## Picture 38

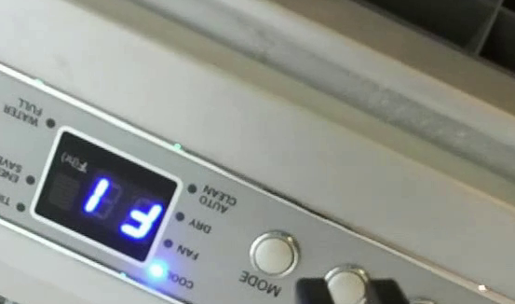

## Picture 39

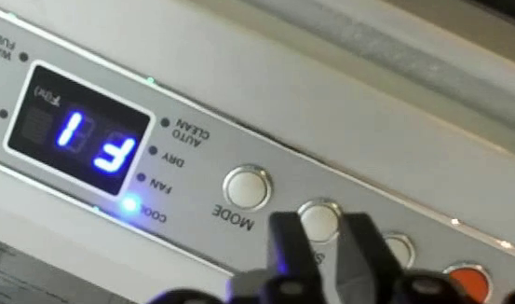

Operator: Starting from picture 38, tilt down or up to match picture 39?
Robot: down
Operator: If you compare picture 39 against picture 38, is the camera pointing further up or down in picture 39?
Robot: down
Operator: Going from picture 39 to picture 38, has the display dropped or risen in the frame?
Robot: dropped
